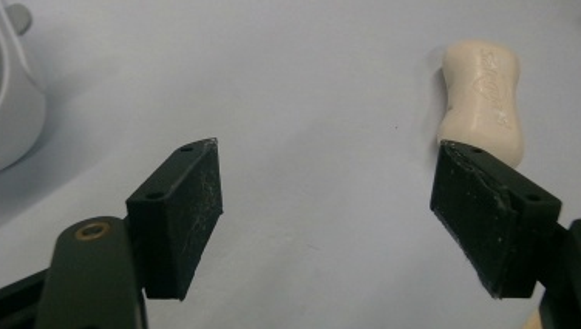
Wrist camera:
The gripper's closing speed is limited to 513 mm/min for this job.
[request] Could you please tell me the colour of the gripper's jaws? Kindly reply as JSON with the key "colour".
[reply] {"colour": "black"}
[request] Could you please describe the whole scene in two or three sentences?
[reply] Two dark gripper jaws reach in from the lower part of the view over a plain, pale surface. A cream-coloured bar of soap with embossed lettering lies at the upper right, and part of a white rounded object shows at the left edge. A small tan item is just visible at the bottom right.
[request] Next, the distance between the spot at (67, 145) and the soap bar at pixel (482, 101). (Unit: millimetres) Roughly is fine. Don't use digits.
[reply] two hundred forty-eight millimetres
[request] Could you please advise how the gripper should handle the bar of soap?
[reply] Grip gently around its narrower middle.
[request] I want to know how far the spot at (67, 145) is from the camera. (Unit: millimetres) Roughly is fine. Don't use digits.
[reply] two hundred three millimetres
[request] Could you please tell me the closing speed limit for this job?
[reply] The closing speed limit is 513 mm/min.
